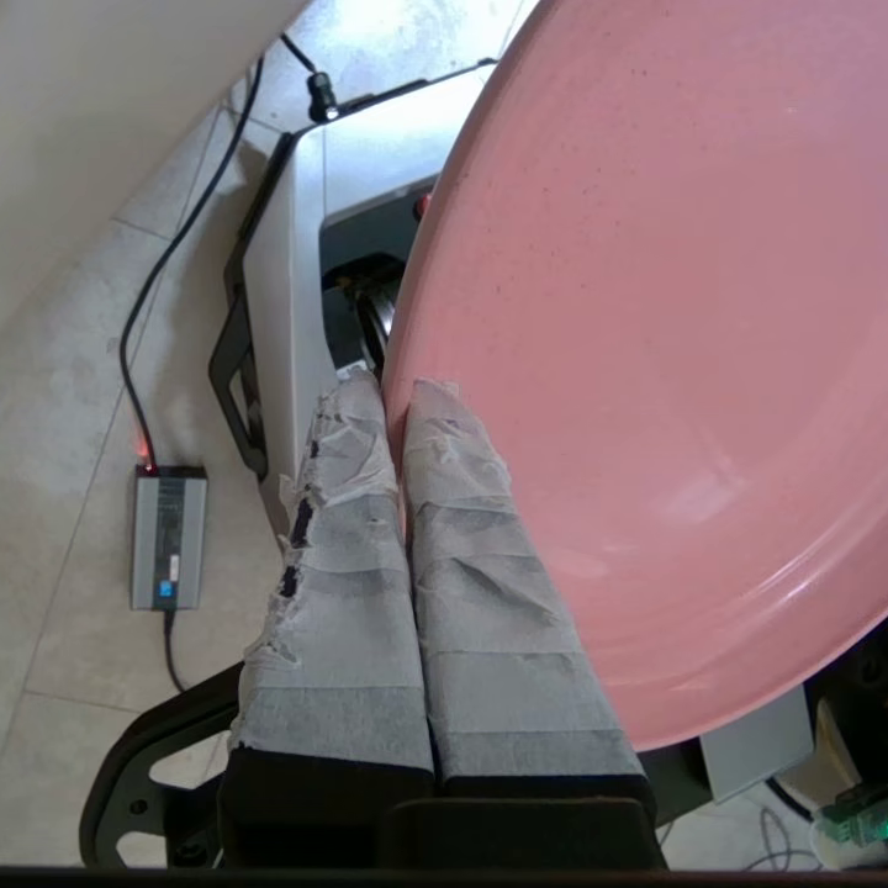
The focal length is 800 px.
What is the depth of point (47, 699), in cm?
123.6
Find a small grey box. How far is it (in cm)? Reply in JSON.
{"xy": [173, 489], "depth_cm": 112.5}
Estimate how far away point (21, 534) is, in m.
1.14
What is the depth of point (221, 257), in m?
1.08
